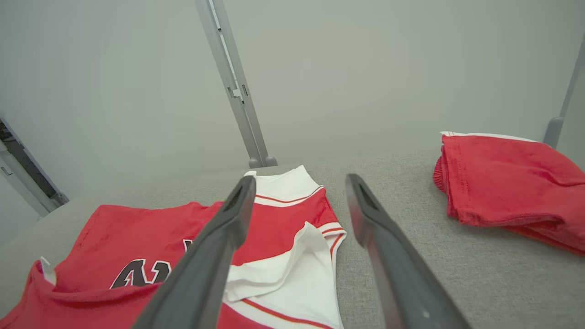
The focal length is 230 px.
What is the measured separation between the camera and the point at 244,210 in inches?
3.65

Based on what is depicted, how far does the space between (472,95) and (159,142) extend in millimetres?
1080

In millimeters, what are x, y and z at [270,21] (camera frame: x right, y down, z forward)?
(-61, -402, 629)

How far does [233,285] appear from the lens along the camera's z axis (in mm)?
222

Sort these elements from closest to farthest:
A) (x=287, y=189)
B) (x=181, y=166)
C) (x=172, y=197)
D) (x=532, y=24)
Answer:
(x=287, y=189) → (x=172, y=197) → (x=532, y=24) → (x=181, y=166)

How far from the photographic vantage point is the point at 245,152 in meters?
0.852

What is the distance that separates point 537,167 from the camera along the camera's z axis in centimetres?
25.7

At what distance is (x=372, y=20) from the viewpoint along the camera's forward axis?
23.56 inches

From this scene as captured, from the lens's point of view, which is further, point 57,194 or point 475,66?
point 57,194

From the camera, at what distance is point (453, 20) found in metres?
0.574

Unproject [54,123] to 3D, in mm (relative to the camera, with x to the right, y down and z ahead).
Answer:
(-969, -166, 873)

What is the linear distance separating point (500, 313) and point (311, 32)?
2.231 ft

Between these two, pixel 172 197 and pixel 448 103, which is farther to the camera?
pixel 448 103

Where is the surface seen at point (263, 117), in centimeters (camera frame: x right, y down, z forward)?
(-9.9, -15.8, 77.3)

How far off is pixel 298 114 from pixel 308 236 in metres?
0.568

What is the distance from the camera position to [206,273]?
0.216ft

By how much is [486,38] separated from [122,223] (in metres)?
0.949

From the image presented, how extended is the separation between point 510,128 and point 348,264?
80.1 centimetres

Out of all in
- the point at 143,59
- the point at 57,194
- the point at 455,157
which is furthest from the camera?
the point at 57,194

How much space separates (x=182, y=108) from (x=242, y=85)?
0.243 meters

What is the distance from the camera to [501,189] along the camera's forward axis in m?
0.242

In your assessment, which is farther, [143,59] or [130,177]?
[130,177]

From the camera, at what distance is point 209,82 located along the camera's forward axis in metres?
0.737
